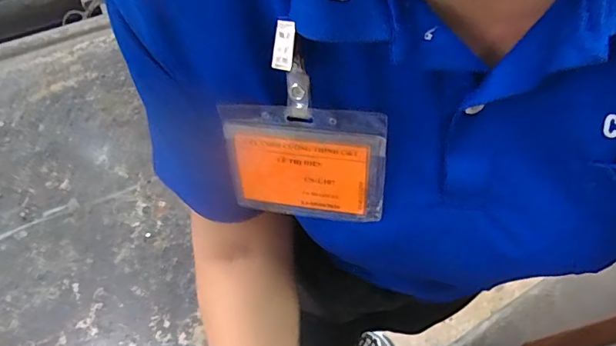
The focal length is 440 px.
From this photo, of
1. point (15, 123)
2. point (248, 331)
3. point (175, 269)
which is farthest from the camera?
point (15, 123)

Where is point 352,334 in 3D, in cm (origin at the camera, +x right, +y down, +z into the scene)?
(8.7, 31.5, 86.5)

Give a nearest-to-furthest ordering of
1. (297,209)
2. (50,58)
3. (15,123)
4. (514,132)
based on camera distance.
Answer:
(514,132) < (297,209) < (15,123) < (50,58)

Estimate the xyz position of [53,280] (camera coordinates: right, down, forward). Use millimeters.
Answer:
(-845, 357, 1469)

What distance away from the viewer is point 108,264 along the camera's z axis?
1479mm

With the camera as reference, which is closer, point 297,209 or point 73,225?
point 297,209

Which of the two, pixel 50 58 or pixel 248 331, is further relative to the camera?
pixel 50 58

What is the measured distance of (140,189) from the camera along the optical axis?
5.332 ft

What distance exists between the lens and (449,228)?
0.968ft

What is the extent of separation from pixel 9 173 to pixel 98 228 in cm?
49.2

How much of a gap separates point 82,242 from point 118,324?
1.121ft

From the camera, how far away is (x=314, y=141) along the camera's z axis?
264 millimetres

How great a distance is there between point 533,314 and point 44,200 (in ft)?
5.355

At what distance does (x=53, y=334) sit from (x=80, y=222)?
15.26 inches

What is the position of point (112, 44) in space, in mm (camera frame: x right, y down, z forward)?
(-906, -595, 2055)

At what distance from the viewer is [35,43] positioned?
6.933 ft

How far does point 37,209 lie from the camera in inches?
63.82

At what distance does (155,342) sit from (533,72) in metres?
1.388

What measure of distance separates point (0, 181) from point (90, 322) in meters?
0.728

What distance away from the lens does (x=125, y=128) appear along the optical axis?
1.809 meters

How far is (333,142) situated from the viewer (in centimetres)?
26.1

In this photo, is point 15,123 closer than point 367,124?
No

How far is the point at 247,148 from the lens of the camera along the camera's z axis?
0.915 feet
